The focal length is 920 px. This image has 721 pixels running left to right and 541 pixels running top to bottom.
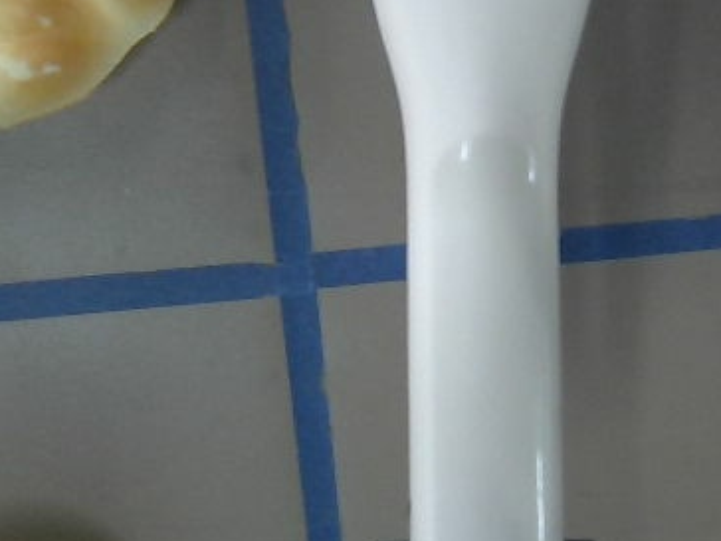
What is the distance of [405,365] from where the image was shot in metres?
0.251

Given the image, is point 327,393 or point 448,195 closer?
point 448,195

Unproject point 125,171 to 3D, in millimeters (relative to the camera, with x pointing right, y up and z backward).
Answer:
(-58, 25, -231)

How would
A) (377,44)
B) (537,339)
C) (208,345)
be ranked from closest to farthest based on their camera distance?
1. (537,339)
2. (377,44)
3. (208,345)

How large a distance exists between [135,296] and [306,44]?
78 millimetres

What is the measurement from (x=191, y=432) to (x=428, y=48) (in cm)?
16.2

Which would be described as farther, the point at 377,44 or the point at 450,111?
the point at 377,44

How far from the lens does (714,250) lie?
0.808 ft

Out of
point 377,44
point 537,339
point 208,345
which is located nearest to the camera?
point 537,339

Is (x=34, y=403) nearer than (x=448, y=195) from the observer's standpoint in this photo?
No

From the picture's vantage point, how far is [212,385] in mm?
249

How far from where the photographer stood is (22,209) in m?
0.233

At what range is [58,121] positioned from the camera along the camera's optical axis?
22.8cm

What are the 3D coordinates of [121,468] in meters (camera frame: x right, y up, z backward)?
(-0.065, -0.054, -0.255)

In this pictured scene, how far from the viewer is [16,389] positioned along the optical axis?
246 millimetres

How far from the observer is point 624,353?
254 millimetres

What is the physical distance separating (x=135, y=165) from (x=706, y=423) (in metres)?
0.174

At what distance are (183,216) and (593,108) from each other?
108mm

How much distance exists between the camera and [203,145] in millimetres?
231

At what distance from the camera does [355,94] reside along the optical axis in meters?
0.228

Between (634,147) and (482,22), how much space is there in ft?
0.432

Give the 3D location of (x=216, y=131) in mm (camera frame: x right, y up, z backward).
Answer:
(-35, 34, -230)

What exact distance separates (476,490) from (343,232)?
125 millimetres
